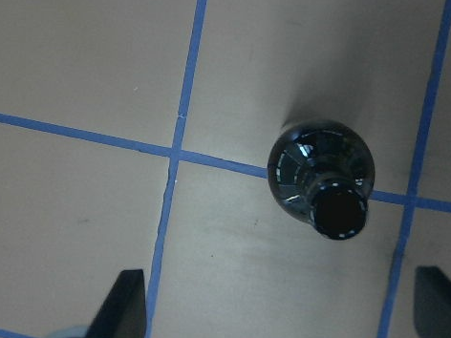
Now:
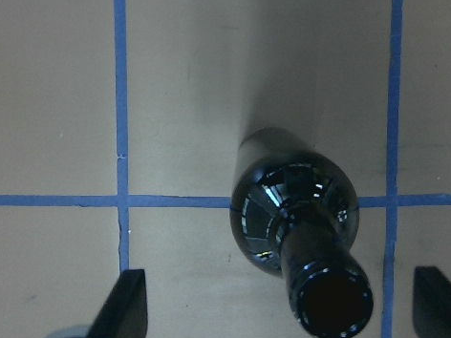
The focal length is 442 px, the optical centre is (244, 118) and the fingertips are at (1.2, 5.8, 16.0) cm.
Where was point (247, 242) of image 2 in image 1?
[280, 188]
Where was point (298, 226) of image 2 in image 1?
[322, 174]
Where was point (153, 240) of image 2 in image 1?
[194, 192]
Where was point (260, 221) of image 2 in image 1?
[291, 170]
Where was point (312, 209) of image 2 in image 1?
[336, 164]
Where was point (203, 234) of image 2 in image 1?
[237, 196]
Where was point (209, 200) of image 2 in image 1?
[248, 168]
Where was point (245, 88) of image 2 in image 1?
[297, 77]
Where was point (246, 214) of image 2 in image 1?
[280, 166]
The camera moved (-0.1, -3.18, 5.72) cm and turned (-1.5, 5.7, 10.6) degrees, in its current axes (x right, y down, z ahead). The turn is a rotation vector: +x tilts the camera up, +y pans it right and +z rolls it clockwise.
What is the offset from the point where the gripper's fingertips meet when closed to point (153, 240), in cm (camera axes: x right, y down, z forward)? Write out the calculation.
Same point in image 1: (194, 192)
Lens distortion: small
With the camera's turn undone = (194, 192) rotated by (1.5, -5.7, -10.6) degrees = (163, 193)
Parallax in y = 193 - 240 = -47 px
Pixels from centre = 193 - 118 = 75 px
Depth = (focal length * move down - pixels from centre * move ahead) / parallax = (442 * (-3.18) - 75 * 5.72) / (-47) = (-1405.56 - 429) / (-47) = -1834.56 / (-47) = 39.0 cm
Right of the camera = (x - centre x) * depth / focal length = (153 - 244) * 39.0 / 442 = -8.0 cm
Down from the camera = (y - centre y) * depth / focal length = (240 - 118) * 39.0 / 442 = 10.8 cm
From the fingertips = (right, down, depth) - fingertips = (-8.0, 10.8, 39.0) - (1.2, 5.8, 16.0) = (-9.2, 5.0, 23.0) cm
Between the fingers? no
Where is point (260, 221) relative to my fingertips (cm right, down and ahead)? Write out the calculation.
Same point in image 1: (291, 170)
Lens distortion: small
With the camera's turn undone = (291, 170) rotated by (1.5, -5.7, -10.6) degrees = (255, 153)
Parallax in y = 153 - 221 = -68 px
Pixels from centre = 153 - 118 = 35 px
Depth = (focal length * move down - pixels from centre * move ahead) / parallax = (442 * (-3.18) - 35 * 5.72) / (-68) = (-1405.56 - 200.2) / (-68) = -1605.76 / (-68) = 23.6 cm
Right of the camera = (x - centre x) * depth / focal length = (260 - 244) * 23.6 / 442 = 0.9 cm
Down from the camera = (y - centre y) * depth / focal length = (221 - 118) * 23.6 / 442 = 5.5 cm
From the fingertips = (right, down, depth) - fingertips = (0.9, 5.5, 23.6) - (1.2, 5.8, 16.0) = (-0.3, -0.3, 7.6) cm
Between the fingers? no
